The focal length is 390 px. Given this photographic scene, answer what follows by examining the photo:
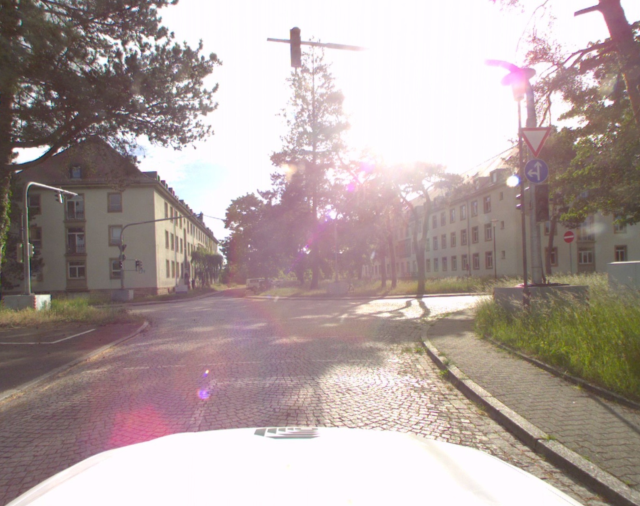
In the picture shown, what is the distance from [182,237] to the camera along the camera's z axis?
54694 mm

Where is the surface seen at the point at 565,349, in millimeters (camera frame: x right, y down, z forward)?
(3496, 1387, 5961)

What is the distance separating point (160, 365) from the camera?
6804 millimetres

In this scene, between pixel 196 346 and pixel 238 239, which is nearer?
pixel 196 346

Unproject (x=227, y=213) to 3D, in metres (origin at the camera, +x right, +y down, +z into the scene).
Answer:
(-12.27, -5.04, 50.30)

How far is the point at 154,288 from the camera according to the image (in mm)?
39695

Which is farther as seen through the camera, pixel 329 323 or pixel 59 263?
pixel 59 263

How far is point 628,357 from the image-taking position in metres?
5.18

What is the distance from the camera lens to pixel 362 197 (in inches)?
1190

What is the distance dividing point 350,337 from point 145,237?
36.0 meters

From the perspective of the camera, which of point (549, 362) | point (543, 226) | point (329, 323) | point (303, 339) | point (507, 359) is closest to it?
point (549, 362)

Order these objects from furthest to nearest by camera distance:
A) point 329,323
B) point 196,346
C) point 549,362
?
1. point 329,323
2. point 196,346
3. point 549,362

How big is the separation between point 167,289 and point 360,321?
36.5 metres

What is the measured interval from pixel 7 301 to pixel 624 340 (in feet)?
68.0

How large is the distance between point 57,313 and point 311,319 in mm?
10632

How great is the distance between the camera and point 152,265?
39869mm

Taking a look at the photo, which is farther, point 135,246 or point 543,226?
point 543,226

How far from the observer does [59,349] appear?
8530 millimetres

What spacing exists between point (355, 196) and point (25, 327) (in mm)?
19783

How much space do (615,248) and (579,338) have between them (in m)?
51.3

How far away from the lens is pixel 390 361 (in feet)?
23.7

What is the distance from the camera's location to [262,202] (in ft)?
173

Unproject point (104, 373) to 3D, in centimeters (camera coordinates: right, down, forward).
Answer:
(-377, 207, 633)
